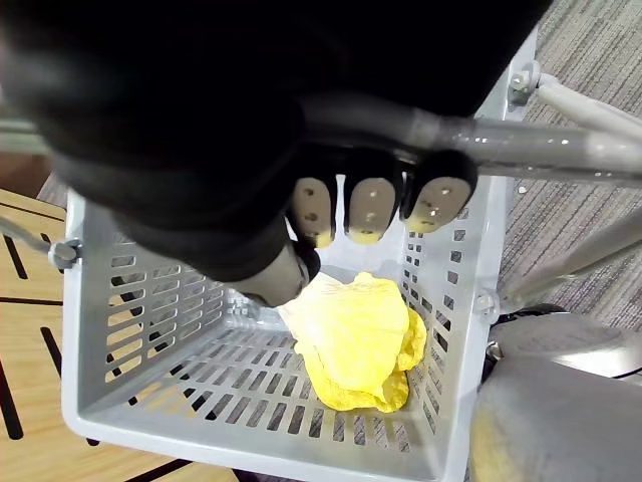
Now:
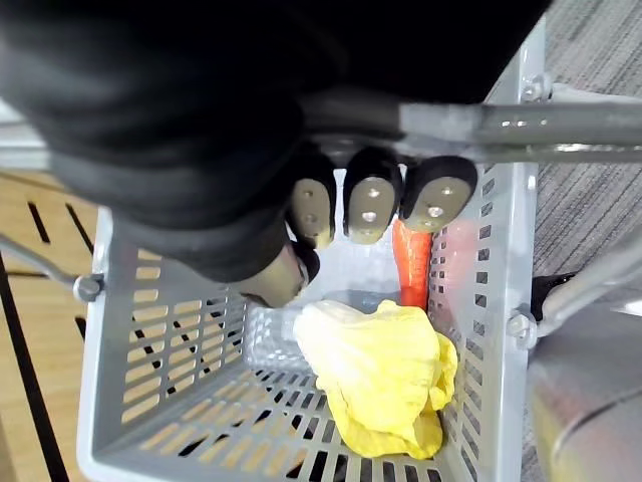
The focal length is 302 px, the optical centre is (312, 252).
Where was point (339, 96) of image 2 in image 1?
on the gripper
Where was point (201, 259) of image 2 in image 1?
on the gripper
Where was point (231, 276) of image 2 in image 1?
on the gripper
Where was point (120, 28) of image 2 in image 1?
on the gripper
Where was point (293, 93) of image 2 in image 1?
on the gripper
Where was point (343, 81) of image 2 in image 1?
on the gripper
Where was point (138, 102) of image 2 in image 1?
on the gripper
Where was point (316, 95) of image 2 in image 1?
on the gripper
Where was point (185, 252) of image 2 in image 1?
on the gripper
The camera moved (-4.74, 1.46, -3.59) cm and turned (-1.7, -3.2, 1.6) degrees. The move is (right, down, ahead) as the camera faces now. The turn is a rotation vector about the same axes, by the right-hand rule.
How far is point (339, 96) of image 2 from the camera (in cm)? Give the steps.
Same point in image 1: it moves with the camera, so can't triangulate
Depth ≈ 6.3 cm
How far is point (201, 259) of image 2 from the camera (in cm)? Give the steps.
Same point in image 1: it moves with the camera, so can't triangulate
Depth ≈ 6.9 cm
